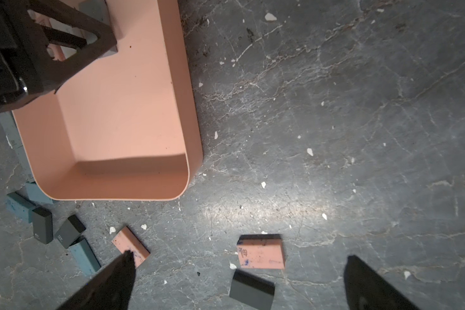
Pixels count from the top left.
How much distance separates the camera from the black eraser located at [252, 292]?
0.221 m
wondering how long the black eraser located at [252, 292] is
0.046 m
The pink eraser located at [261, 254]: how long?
0.046 m
